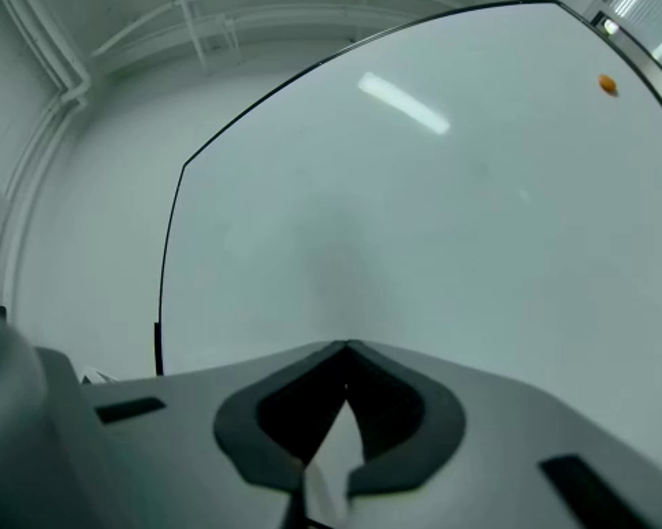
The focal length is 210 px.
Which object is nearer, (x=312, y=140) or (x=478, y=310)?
(x=478, y=310)

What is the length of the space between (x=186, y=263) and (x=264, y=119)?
0.396 m

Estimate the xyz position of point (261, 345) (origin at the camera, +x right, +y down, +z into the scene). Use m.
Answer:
(-0.103, 0.121, 0.299)

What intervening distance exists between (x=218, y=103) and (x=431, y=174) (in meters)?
1.625

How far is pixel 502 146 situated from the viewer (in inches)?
6.09

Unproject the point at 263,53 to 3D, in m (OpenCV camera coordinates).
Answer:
(-0.639, -1.775, 1.206)

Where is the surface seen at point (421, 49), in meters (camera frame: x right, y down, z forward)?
(0.143, -0.347, 0.209)

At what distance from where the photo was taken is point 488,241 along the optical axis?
0.534ft

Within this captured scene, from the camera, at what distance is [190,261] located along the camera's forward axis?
46.0 cm

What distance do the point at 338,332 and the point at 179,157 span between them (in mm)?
1414

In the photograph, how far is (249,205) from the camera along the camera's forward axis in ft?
1.176

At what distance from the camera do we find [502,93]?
0.490ft

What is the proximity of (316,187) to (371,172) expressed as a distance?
8.3 centimetres

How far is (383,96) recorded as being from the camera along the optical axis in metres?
0.238

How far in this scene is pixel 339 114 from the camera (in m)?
0.276

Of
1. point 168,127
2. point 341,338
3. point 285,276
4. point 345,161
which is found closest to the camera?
point 341,338

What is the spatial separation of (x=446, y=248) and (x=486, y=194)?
69mm

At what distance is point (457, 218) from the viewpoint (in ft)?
0.591

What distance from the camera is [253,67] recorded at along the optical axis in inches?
45.99

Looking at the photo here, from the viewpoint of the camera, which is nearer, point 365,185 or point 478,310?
point 478,310

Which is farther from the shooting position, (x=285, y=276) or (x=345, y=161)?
(x=285, y=276)

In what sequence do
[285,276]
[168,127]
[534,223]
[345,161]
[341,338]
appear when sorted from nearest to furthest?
[534,223]
[341,338]
[345,161]
[285,276]
[168,127]

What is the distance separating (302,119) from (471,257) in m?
0.353
